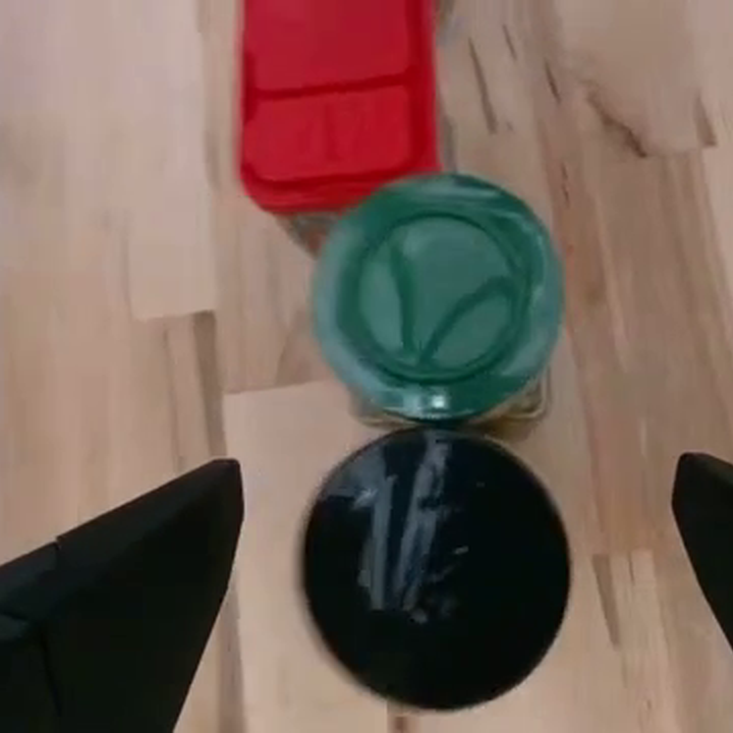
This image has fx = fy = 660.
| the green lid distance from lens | 0.12 m |
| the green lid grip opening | 0.04 m |
